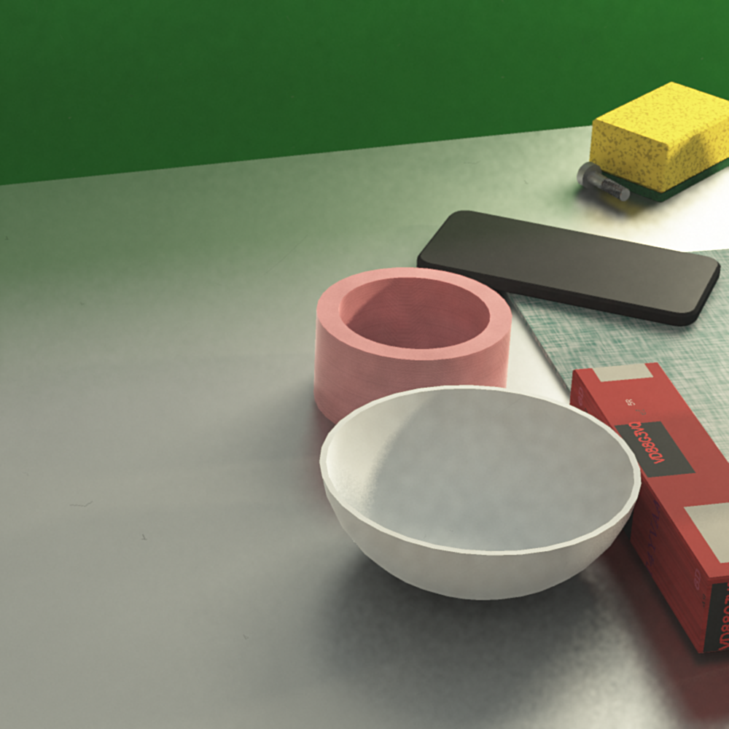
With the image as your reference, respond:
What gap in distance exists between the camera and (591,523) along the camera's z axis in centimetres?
110.9

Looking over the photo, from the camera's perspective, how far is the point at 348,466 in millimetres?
1117

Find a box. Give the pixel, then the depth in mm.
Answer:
(670, 492), 1089 mm

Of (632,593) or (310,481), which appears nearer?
(632,593)

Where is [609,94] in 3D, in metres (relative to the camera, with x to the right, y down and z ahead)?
(0.171, -0.188, 1.692)

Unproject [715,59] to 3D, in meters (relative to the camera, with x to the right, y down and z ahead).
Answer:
(0.246, -0.214, 1.707)

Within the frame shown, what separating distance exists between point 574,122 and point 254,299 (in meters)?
0.445

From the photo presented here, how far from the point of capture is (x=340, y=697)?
1.017 meters

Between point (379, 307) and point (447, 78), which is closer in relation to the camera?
point (379, 307)

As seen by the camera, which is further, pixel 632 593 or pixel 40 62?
pixel 40 62

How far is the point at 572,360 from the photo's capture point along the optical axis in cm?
127.2

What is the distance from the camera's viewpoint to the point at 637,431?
113.4cm

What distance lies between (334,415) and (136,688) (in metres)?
0.236

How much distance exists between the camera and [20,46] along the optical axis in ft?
5.033

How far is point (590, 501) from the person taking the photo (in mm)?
1120

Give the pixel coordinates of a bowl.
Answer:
[479,488]

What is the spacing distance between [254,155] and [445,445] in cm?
51.9

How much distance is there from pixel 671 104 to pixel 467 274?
226 mm

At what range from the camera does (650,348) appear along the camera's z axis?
1.288m
